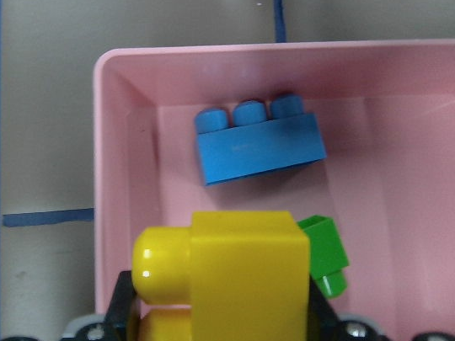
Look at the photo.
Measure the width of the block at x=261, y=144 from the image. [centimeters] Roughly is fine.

about 6 centimeters

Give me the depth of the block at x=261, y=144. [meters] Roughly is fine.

about 0.30 meters

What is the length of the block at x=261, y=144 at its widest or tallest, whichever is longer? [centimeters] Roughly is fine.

about 10 centimeters

